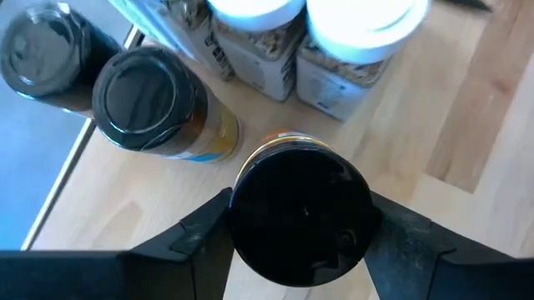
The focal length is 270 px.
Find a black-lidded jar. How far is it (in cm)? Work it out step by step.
Location: (162, 116)
Endpoints: (158, 153), (177, 57)
Size in pixels = sqrt((177 - 158)^2 + (153 - 57)^2) = 98 px
Real size ≈ 3.9 cm
Depth = focal length * real size / size in pixels = 270 * 3.9 / 98 = 10.7 cm
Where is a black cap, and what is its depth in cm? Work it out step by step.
Location: (145, 90)
Endpoints: (104, 134), (179, 60)
Size in pixels = sqrt((179 - 104)^2 + (134 - 60)^2) = 105 px
Real size ≈ 4.1 cm
Depth = focal length * real size / size in pixels = 270 * 4.1 / 105 = 10.5 cm
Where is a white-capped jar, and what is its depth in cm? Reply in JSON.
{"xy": [335, 82], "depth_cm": 13.4}
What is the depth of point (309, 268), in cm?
8.4
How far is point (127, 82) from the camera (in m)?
0.104
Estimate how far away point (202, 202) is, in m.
0.205
